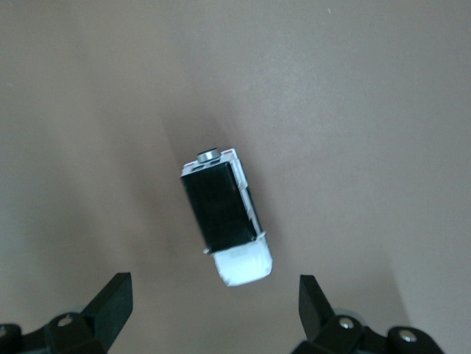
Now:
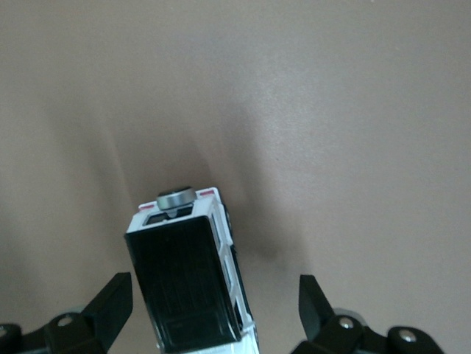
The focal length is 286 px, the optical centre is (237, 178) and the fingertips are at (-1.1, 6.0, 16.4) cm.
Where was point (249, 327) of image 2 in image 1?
[261, 234]
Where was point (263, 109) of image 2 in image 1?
[261, 94]
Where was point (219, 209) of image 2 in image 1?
[237, 161]
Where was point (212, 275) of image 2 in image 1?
[235, 198]
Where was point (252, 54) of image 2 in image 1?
[250, 57]
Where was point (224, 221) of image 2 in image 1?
[240, 169]
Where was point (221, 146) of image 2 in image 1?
[234, 121]
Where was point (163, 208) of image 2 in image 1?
[201, 162]
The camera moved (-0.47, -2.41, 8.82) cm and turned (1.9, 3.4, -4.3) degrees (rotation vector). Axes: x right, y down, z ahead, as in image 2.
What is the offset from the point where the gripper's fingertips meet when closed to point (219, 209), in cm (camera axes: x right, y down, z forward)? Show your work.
Same point in image 1: (237, 161)
Lens distortion: small
Without the rotation = (237, 161) rotated by (-1.9, -3.4, 4.3) degrees = (221, 170)
Disparity in y = 170 - 209 = -39 px
Pixels from centre = 170 - 178 = -8 px
Depth = (focal length * move down - pixels from centre * move ahead) / disparity = (286 * (-2.41) - (-8) * 8.82) / (-39) = (-689.26 - (-70.56)) / (-39) = -618.7 / (-39) = 15.9 cm
Right of the camera = (x - centre x) * depth / focal length = (219 - 237) * 15.9 / 286 = -1.0 cm
Down from the camera = (y - centre y) * depth / focal length = (209 - 178) * 15.9 / 286 = 1.7 cm
Offset = (right, down, depth) - fingertips = (-1.0, 1.7, 15.9) - (-1.1, 6.0, 16.4) = (0.1, -4.3, -0.5) cm
Between the fingers? no
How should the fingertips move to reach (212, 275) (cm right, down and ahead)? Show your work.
Same point in image 1: (235, 198)
Lens distortion: small
Without the rotation = (235, 198) rotated by (-1.9, -3.4, 4.3) degrees = (216, 207)
Disparity in y = 207 - 275 = -68 px
Pixels from centre = 207 - 178 = 29 px
Depth = (focal length * move down - pixels from centre * move ahead) / disparity = (286 * (-2.41) - 29 * 8.82) / (-68) = (-689.26 - 255.78) / (-68) = -945.04 / (-68) = 13.9 cm
Right of the camera = (x - centre x) * depth / focal length = (212 - 237) * 13.9 / 286 = -1.2 cm
Down from the camera = (y - centre y) * depth / focal length = (275 - 178) * 13.9 / 286 = 4.7 cm
Offset = (right, down, depth) - fingertips = (-1.2, 4.7, 13.9) - (-1.1, 6.0, 16.4) = (-0.1, -1.3, -2.5) cm
Between the fingers? maybe
